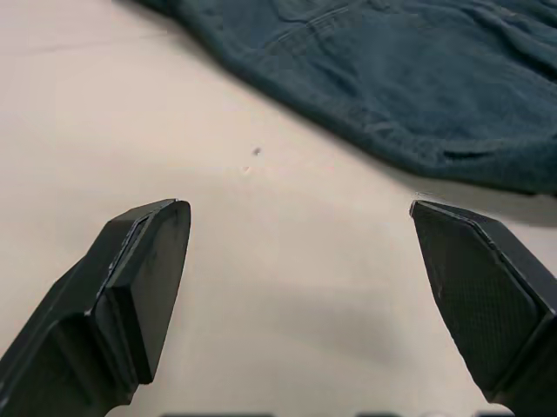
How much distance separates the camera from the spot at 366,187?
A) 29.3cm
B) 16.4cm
B)
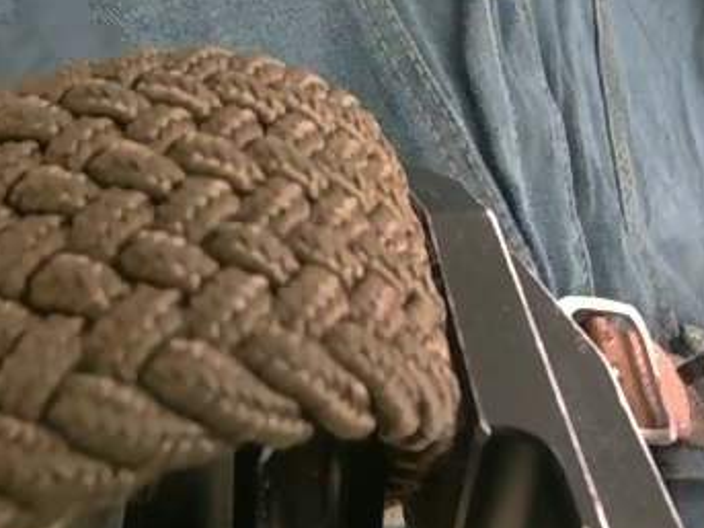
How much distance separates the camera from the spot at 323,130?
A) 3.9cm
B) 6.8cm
B)
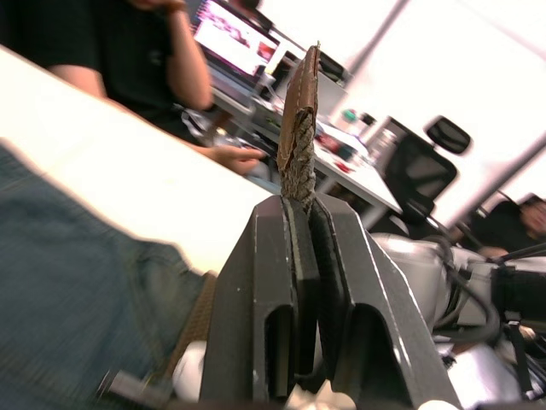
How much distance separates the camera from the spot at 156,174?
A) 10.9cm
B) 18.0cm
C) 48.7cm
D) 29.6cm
C)
